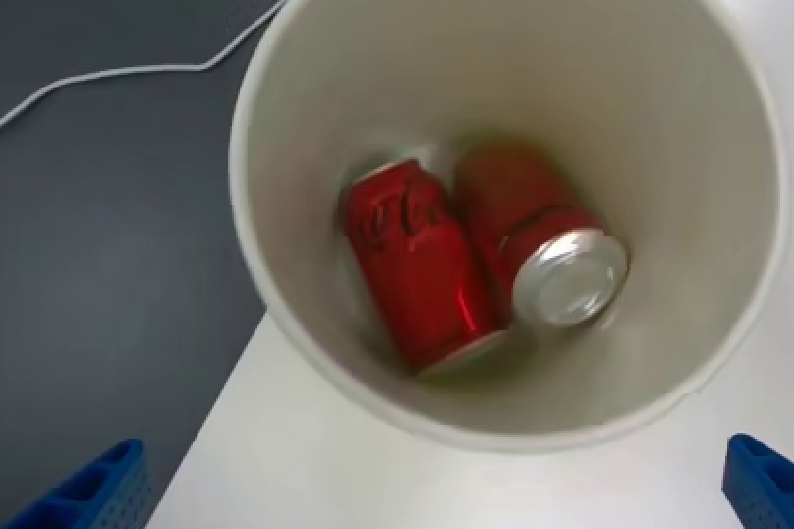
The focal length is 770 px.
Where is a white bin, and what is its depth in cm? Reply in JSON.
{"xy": [523, 42], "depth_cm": 36.7}
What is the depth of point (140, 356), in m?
1.256
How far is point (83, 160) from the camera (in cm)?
130.1
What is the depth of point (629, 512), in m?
0.495
